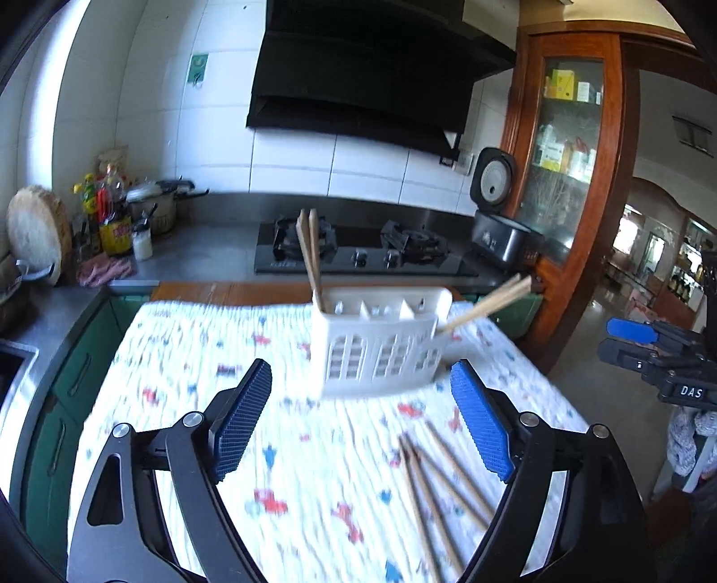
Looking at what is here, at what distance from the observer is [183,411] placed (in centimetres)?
28.5

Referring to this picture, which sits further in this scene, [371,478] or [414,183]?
[414,183]

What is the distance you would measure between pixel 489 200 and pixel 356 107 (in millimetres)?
715

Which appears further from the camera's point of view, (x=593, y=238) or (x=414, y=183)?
(x=414, y=183)

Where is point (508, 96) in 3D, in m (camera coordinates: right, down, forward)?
(0.774, -1.018, 1.032)

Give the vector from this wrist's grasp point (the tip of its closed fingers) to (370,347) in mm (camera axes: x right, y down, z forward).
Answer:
(11, 34, 196)

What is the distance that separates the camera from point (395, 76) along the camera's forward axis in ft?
2.69

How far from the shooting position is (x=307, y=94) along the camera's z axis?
2.592 feet

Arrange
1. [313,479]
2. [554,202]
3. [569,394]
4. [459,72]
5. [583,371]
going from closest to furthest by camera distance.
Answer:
[313,479] < [459,72] < [554,202] < [569,394] < [583,371]

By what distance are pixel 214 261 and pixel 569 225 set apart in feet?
4.45

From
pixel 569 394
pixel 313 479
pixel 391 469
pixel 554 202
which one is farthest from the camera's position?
pixel 569 394

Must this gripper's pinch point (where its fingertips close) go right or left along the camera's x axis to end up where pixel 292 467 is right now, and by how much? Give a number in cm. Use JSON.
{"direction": "left", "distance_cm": 7.7}

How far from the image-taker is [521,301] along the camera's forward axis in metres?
0.94

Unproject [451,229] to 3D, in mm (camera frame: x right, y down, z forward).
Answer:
(452, -305, 1327)

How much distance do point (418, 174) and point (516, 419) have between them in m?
1.25

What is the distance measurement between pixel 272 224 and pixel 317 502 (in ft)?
3.21

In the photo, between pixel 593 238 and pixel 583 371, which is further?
pixel 583 371

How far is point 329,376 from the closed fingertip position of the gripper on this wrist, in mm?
226

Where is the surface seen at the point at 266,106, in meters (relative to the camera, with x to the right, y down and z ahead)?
(-0.347, -0.667, 0.805)

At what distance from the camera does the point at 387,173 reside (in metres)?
1.12

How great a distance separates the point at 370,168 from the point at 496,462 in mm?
1174

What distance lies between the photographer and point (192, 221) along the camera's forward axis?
0.95m

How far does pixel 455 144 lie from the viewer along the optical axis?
1.06 metres

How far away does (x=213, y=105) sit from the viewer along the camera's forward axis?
2.515 ft

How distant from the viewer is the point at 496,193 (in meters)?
1.14

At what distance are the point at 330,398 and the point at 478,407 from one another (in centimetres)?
30.9

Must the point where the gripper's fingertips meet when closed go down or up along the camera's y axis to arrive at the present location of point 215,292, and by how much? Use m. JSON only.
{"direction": "up", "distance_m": 0.029}
